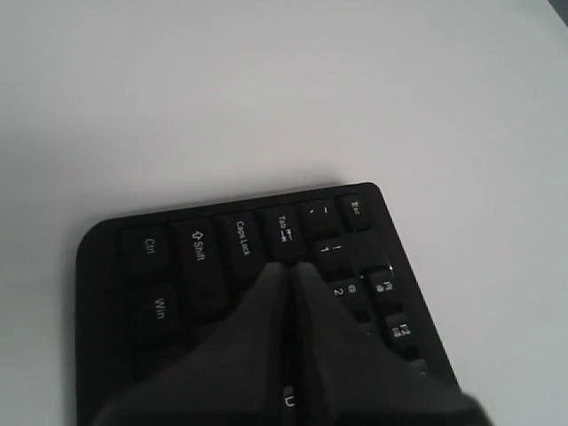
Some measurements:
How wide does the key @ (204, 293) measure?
about 1.6 cm
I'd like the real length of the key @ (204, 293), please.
about 4.1 cm
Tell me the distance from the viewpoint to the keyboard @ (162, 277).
about 17.1 cm
